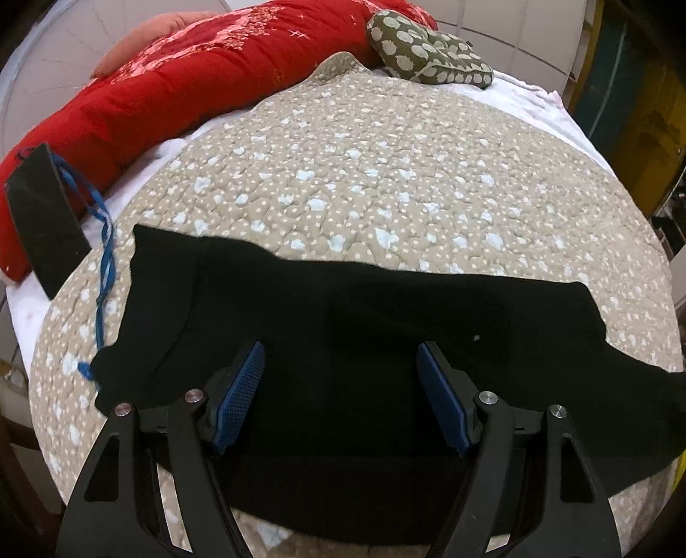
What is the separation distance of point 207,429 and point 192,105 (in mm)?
358

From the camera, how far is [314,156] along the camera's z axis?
0.761 feet

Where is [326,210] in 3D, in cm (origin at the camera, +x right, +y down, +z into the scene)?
(-1.0, -5.1, 18.7)

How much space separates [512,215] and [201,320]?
0.259 meters

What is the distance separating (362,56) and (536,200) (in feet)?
1.568

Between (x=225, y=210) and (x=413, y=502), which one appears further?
(x=225, y=210)

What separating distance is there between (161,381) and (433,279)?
0.157 metres

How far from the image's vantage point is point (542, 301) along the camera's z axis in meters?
0.133

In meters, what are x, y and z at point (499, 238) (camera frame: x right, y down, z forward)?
(0.129, -0.034, 0.184)

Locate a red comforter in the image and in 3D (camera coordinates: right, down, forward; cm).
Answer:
(172,86), at (-20.4, -23.6, 20.6)

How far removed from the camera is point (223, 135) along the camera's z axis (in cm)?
24.6

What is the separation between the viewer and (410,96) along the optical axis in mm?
349

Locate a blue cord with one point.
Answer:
(105, 258)

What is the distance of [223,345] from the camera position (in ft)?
0.394

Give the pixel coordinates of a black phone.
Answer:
(43, 223)

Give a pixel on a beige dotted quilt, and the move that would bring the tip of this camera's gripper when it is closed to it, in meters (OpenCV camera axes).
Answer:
[365,172], offset (0.023, -0.131, 0.089)

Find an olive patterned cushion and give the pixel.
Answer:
(429, 52)

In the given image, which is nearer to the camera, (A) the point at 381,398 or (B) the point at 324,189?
(A) the point at 381,398

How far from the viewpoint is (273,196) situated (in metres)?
0.194

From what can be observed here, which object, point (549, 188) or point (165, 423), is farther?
point (549, 188)

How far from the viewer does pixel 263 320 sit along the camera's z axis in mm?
127

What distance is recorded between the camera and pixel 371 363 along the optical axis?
0.119 metres
